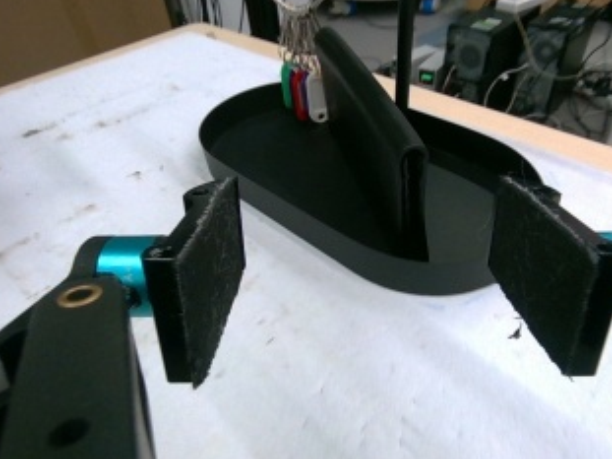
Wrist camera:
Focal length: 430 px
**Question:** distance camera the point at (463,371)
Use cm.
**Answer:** 21.8

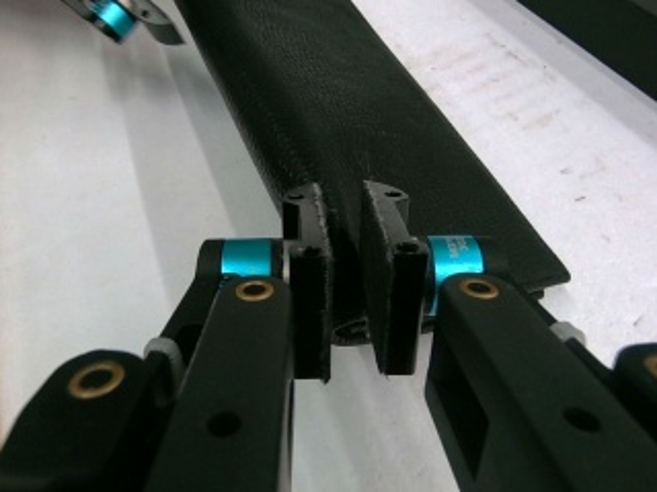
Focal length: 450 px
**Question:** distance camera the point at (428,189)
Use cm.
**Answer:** 14.7

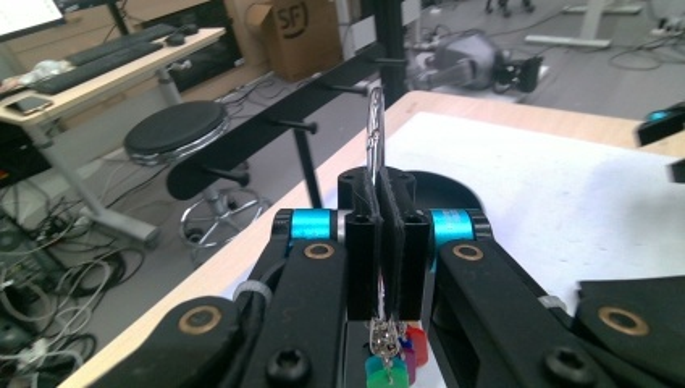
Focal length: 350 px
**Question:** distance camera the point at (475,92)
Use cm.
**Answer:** 186.0

